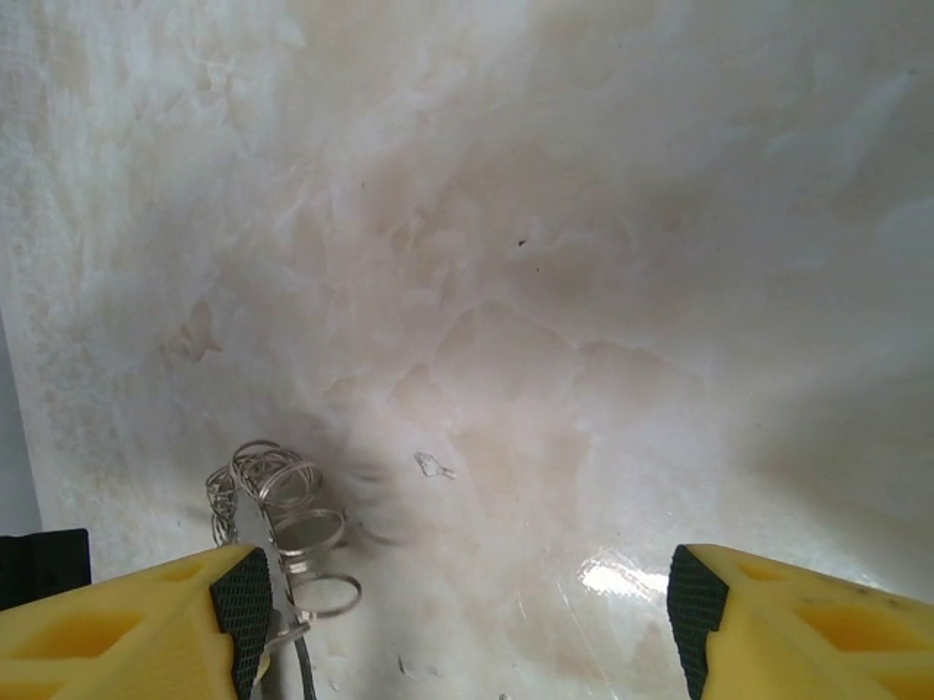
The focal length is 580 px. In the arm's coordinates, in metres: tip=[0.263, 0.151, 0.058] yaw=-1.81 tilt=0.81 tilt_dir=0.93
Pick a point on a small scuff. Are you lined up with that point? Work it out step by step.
Small scuff: at (432, 467)
Where the gripper would land if lowered straight down: (623, 487)
Offset right in the image ≈ -0.062 m
Offset up in the image ≈ -0.010 m (as if seen from straight overhead; perspective puts the point's pixel above the landing spot)
Image right, in the arm's axes = (cos(yaw), sin(yaw)) = (cos(-1.81), sin(-1.81)) = (-0.237, -0.972)
Image up, in the arm's axes = (-sin(yaw), cos(yaw)) = (0.972, -0.237)
Move = offset right × image right + offset up × image up = -0.062 × (-0.237, -0.972) + (-0.010) × (0.972, -0.237) = (0.005, 0.063) m
New position = tip + move = (0.263, 0.151) + (0.005, 0.063) = (0.268, 0.214) m
Length of the move = √(0.005² + 0.063²) = 0.063 m
Lined up (within 0.02 m)? 0.063 ≥ 0.02, so no
